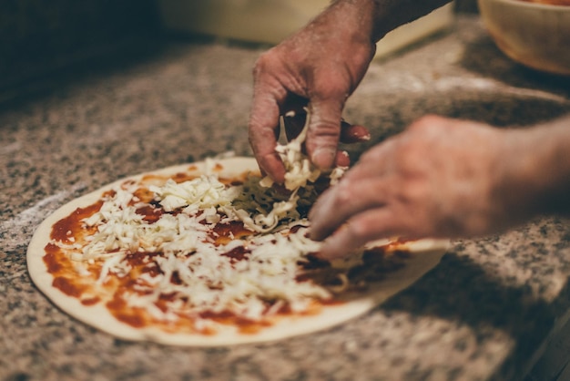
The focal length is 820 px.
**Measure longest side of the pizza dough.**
Around 0.310 meters long.

